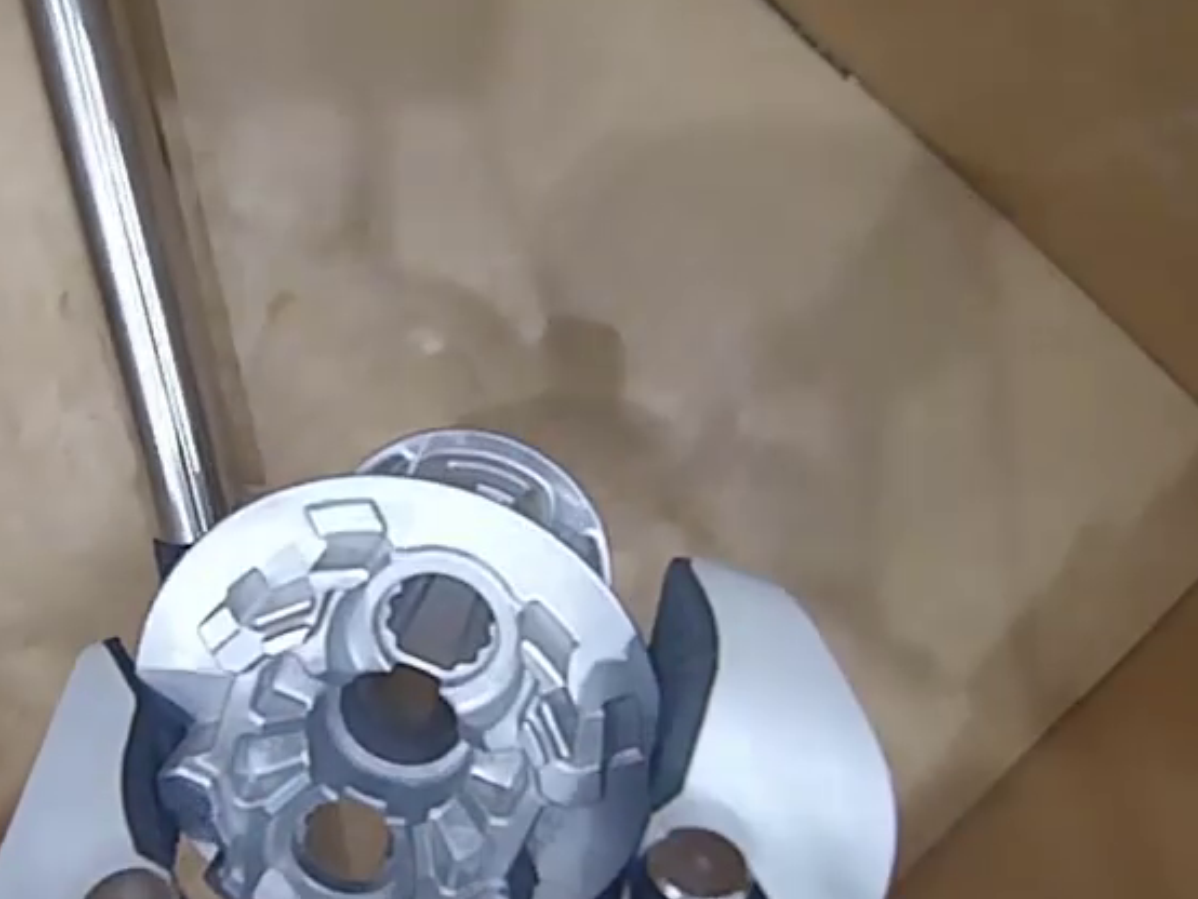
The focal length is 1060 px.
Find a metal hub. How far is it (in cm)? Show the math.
Position in the image: (498, 692)
Edges: (172, 761), (650, 668)
Span in pixels = sqrt((650 - 172)^2 + (761 - 668)^2) = 487 px
Real span: about 5.1 cm
Depth = focal length * real span / span in pixels = 1060 * 5.1 / 487 = 11.1 cm
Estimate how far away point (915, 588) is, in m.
0.211
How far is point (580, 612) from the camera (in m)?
0.109
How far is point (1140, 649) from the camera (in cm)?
21.4
